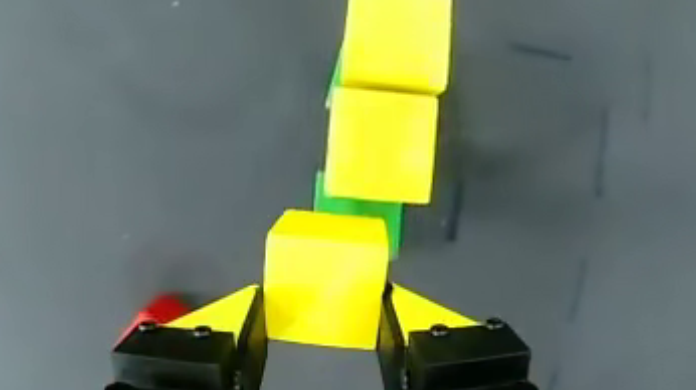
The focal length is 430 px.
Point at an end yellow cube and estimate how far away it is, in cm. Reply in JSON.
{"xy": [326, 260], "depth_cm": 10.1}
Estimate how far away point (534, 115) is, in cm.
20.2
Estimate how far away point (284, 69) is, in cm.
20.7
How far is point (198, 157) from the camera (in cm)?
20.7
